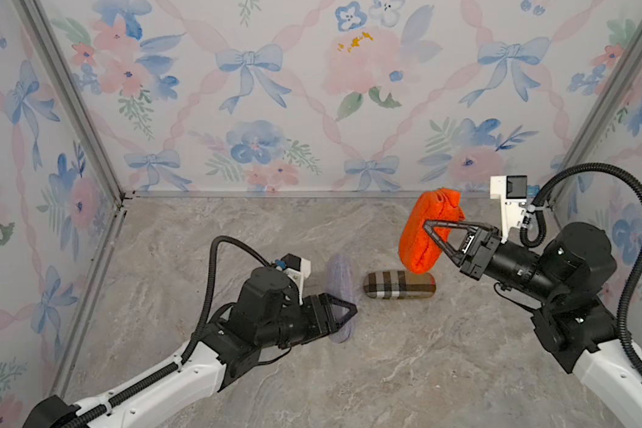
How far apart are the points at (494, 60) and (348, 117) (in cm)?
33.8
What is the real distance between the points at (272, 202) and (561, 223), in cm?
78.7
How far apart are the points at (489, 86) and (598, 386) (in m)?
0.729
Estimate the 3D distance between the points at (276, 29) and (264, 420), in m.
0.774
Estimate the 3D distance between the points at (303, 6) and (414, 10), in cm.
22.1
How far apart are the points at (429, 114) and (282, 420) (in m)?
0.756
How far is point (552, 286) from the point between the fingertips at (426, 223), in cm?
18.4
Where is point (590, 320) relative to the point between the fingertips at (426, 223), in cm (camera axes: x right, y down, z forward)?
17.3, 12.3, -10.9
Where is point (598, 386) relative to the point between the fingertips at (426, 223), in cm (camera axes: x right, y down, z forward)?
16.0, 19.3, -14.4
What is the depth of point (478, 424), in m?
0.863
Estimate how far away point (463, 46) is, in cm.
95.6
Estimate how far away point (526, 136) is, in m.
1.129
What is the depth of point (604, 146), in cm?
108.4
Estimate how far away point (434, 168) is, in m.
1.213
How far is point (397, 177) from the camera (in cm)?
123.7
